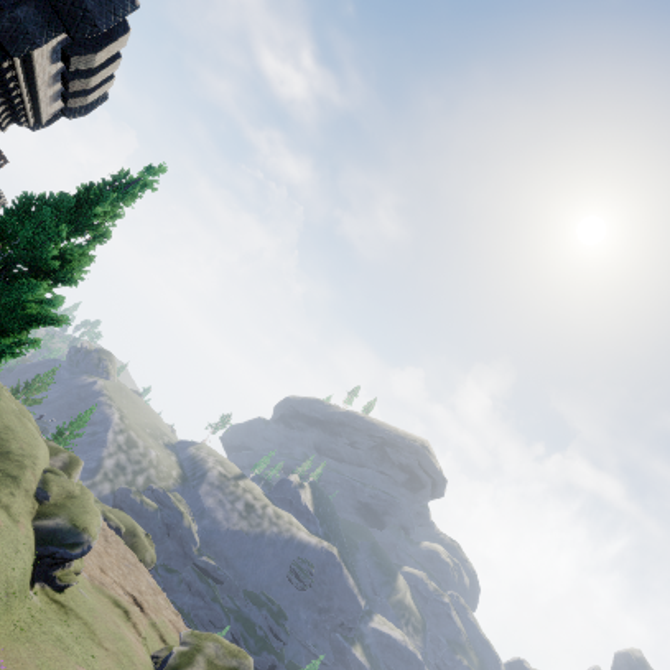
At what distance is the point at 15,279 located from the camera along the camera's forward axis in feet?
38.9

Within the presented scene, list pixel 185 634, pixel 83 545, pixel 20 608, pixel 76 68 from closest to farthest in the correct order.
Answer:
pixel 76 68 < pixel 20 608 < pixel 83 545 < pixel 185 634

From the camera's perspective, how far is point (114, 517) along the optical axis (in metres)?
76.4

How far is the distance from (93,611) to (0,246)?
41.6 m

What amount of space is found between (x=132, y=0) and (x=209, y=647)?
46271 mm

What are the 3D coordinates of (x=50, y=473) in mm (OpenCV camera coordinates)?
(-23759, 12182, 48933)

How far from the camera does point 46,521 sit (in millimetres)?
42820

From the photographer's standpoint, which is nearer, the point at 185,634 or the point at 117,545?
the point at 185,634

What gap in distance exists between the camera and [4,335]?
12228 millimetres

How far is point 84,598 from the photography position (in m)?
45.8

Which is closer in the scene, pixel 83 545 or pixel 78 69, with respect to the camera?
pixel 78 69

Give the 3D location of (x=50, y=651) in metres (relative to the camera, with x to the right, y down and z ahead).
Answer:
(-15.55, 17.92, 31.45)

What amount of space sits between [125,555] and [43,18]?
67.7 meters

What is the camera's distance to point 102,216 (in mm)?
12802

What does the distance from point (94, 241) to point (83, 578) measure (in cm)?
4942

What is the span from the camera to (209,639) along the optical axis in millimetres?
45575

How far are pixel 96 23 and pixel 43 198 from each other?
194 inches

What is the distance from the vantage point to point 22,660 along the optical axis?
2801cm

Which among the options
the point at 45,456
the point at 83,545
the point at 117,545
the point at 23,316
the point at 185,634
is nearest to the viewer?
the point at 23,316

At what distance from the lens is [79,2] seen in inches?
526

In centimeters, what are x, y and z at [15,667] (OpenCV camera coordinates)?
(-1488, 1606, 2701)

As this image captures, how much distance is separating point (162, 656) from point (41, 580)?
41.2 ft
